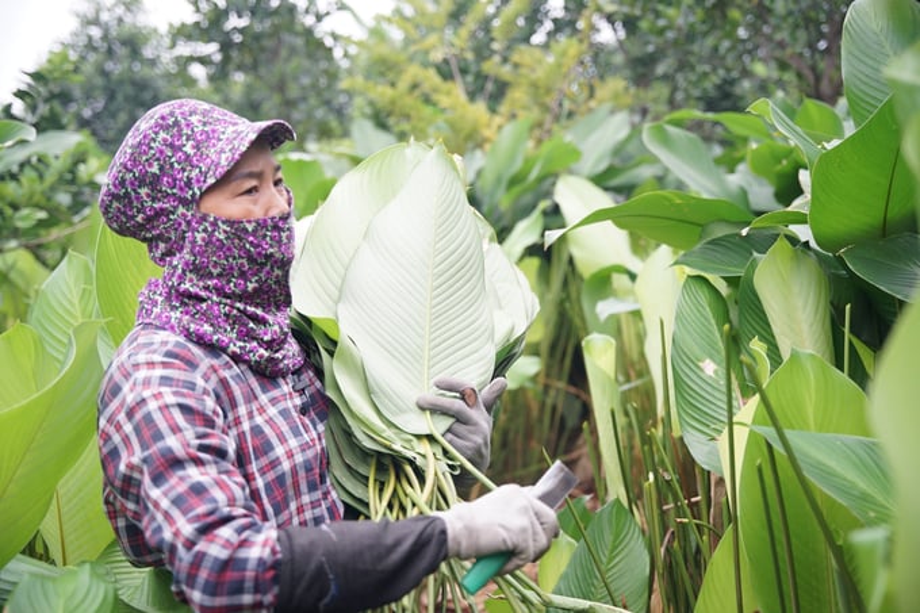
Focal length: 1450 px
Input: How far back from the lens is the face covering scarf @ (230, 291)?
a. 395 centimeters
b. 271 centimeters
c. 186 centimeters
Output: c
Input: Width across the bundle of large leaves, please.
a. 33 centimeters
b. 16 centimeters
Output: a
Input: How much does the large green leaf @ (420, 294) measure along its longest side?
a. 40 centimeters
b. 18 centimeters
c. 12 centimeters
d. 27 centimeters
Output: a
Input: What would you say the width of the face covering scarf @ (230, 291) is?
a. 10 centimeters
b. 23 centimeters
c. 15 centimeters
Output: b
Input: The large green leaf @ (420, 294) is how far from the camera?
a. 44 centimeters
b. 205 centimeters
c. 95 centimeters
Output: b
Input: Give me the width of the large green leaf @ (420, 294), please.
a. 8 centimeters
b. 20 centimeters
c. 13 centimeters
Output: b
